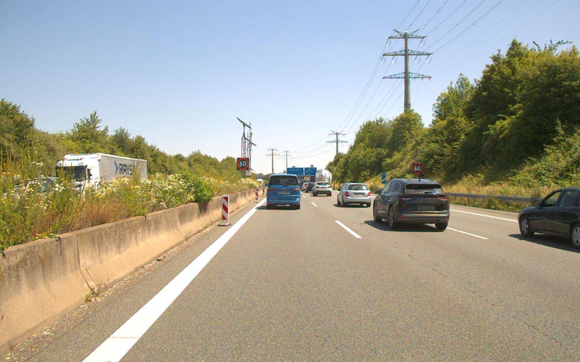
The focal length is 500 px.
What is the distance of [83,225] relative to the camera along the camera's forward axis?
7372 millimetres

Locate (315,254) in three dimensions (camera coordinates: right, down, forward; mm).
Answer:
(543, 1495, 10661)

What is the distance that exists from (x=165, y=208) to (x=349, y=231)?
19.4 feet

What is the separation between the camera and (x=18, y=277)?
4.89 metres

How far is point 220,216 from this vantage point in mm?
19258

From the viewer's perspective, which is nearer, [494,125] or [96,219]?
[96,219]

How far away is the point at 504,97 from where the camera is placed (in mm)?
46737

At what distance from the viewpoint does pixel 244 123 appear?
47.3 metres

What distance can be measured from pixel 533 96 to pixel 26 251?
40.0m

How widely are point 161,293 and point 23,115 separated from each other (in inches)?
2203

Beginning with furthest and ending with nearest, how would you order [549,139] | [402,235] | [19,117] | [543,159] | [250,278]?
[19,117] > [549,139] > [543,159] > [402,235] > [250,278]

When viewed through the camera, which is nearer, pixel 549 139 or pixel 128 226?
pixel 128 226

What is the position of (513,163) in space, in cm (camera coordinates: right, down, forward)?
(1831, -134, 4073)

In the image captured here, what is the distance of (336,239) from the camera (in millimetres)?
13336

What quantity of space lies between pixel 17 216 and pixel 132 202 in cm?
483

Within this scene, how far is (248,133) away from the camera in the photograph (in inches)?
2073

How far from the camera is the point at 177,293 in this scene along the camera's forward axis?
690 cm

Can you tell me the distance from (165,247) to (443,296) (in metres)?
5.97

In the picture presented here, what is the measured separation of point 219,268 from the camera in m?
8.76

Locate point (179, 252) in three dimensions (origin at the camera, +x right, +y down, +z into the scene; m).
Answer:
(-2.33, 1.44, 10.60)

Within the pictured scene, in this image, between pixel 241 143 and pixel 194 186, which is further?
pixel 241 143

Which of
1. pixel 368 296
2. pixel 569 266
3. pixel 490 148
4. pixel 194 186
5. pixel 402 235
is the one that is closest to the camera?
pixel 368 296

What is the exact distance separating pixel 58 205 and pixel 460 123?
54.4m
